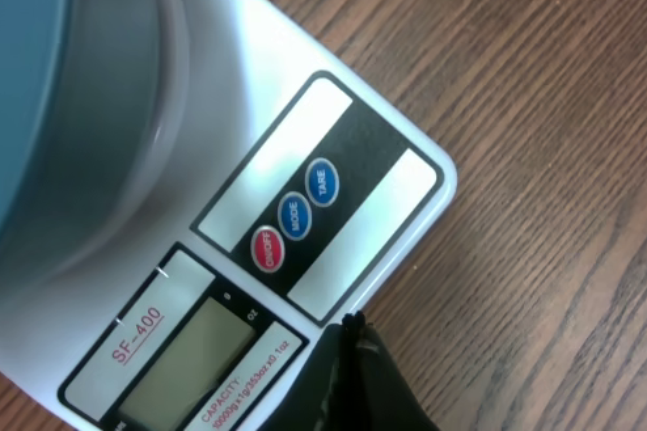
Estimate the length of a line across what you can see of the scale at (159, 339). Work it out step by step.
Actual size ~ 15.1 cm
Edges: (37, 400), (326, 49)
Size in pixels = sqrt((326 - 37)**2 + (400 - 49)**2) = 455 px
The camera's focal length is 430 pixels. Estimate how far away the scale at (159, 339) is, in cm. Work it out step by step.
Distance from the camera = focal length * actual size / size in pixels = 430 * 15.1 / 455 = 14.3 cm
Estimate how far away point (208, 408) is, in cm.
14.4
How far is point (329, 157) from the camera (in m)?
0.139
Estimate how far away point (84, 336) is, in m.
0.139
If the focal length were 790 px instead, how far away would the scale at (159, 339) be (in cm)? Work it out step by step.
Distance from the camera = focal length * actual size / size in pixels = 790 * 15.1 / 455 = 26.2 cm
